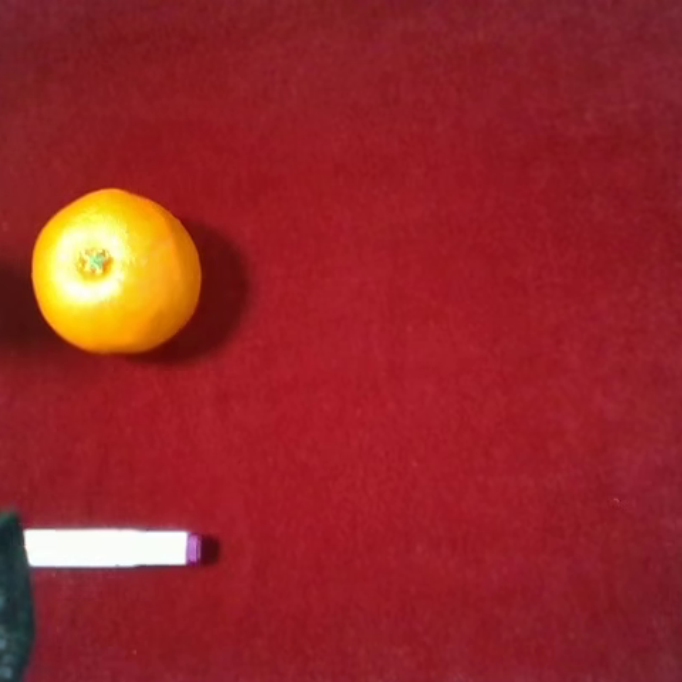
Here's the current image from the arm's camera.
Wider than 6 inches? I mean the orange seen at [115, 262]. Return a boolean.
false
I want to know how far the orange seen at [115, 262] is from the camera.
14.9 inches
